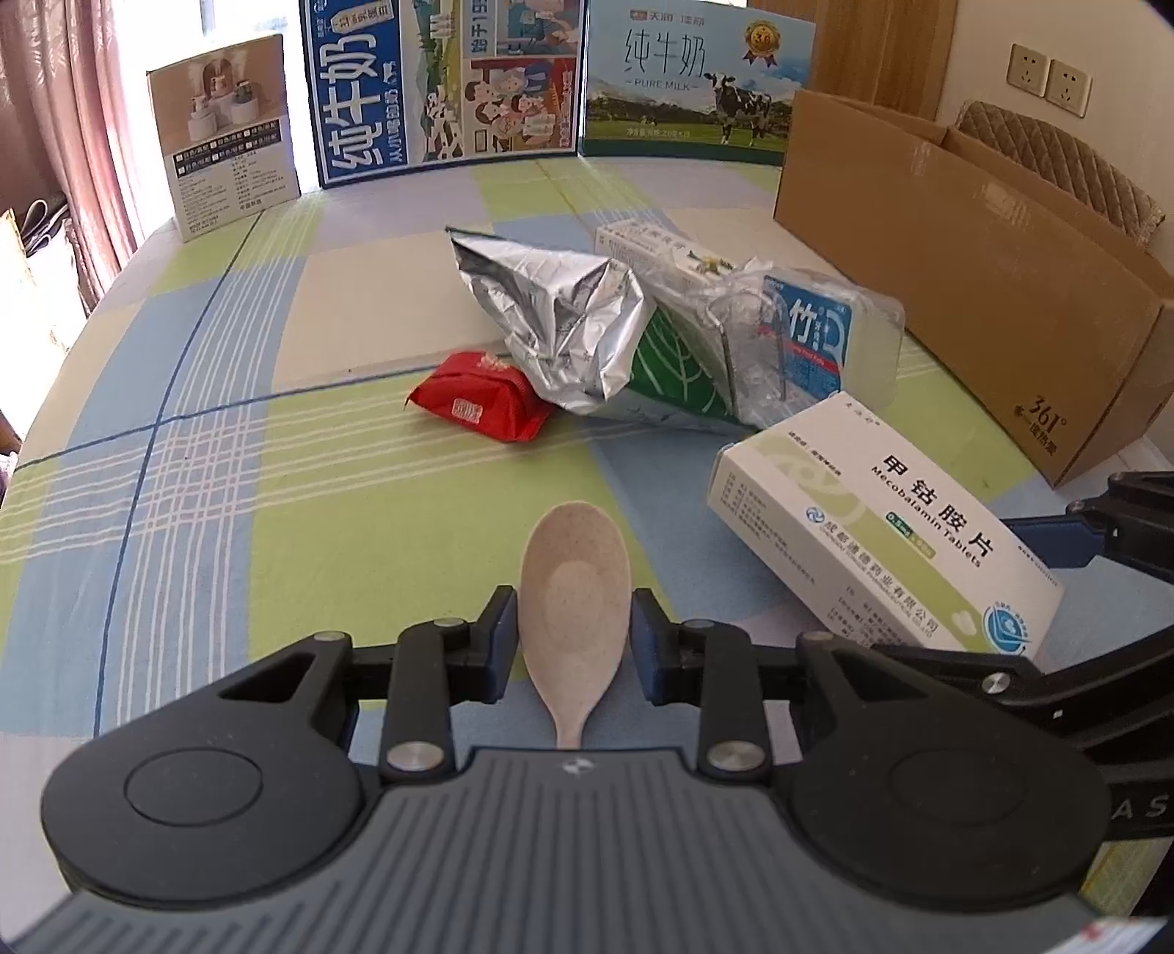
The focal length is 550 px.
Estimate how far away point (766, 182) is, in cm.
52.3
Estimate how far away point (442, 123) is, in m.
0.462
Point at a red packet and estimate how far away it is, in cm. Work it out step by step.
Position in the image: (478, 392)
Endpoints: (468, 428), (501, 360)
Size in pixels = sqrt((501 - 468)^2 + (428 - 360)^2) = 76 px
True size: about 3.3 cm
Distance = focal length * true size / size in pixels = 550 * 3.3 / 76 = 23.9 cm
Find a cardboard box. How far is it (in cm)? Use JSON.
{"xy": [1025, 293], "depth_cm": 21.6}
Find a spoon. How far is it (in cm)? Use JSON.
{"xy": [577, 574], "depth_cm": 15.9}
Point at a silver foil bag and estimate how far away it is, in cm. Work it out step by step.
Position in the image: (572, 316)
Endpoints: (503, 333), (610, 259)
Size in pixels = sqrt((610 - 503)^2 + (333 - 259)^2) = 130 px
True size: about 6.4 cm
Distance = focal length * true size / size in pixels = 550 * 6.4 / 130 = 27.1 cm
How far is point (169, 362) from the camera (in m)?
0.270
